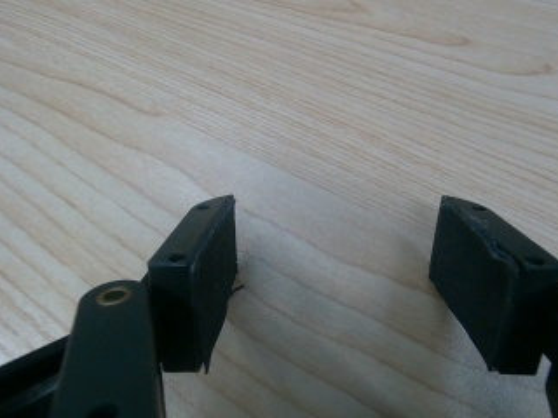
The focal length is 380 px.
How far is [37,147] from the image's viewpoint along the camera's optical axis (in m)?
0.135

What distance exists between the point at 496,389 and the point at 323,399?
0.140 feet

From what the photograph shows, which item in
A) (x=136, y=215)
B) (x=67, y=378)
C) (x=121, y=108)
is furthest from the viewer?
(x=121, y=108)

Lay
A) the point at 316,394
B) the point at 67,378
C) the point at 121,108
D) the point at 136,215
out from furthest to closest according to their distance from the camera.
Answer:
the point at 121,108 → the point at 136,215 → the point at 316,394 → the point at 67,378

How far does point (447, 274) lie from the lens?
0.084m

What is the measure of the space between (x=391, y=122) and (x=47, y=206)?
4.63 inches

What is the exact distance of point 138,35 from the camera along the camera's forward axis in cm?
16.4

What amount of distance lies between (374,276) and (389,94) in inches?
2.83

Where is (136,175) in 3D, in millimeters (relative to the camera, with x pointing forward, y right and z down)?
(128, -47, -11)

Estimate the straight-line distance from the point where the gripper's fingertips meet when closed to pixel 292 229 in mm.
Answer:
11

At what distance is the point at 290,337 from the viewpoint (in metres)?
0.099

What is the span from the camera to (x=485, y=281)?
6.9 cm

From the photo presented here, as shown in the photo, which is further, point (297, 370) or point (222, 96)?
point (222, 96)

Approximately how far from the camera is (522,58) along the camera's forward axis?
0.482ft

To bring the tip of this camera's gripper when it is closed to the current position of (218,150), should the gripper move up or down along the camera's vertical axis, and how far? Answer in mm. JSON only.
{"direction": "up", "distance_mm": 26}

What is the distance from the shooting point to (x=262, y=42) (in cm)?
15.8

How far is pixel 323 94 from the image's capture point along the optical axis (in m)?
0.141

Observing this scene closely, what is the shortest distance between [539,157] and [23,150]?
177 mm

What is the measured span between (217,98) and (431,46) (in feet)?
0.296

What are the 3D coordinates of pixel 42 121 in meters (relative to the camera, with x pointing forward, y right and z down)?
(0.141, -0.086, -0.032)

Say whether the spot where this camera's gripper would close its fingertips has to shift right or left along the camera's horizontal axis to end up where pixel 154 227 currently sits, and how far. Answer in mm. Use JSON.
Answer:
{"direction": "left", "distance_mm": 52}

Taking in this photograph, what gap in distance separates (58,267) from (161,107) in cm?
6.5

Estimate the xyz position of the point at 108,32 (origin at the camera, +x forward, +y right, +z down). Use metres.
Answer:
(0.166, -0.073, -0.076)

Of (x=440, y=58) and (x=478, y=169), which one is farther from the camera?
(x=440, y=58)

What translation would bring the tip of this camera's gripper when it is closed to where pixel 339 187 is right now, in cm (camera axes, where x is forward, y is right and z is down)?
(0.9, 0.5, -1.3)

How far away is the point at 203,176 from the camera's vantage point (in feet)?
0.412

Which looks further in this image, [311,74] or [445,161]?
[311,74]
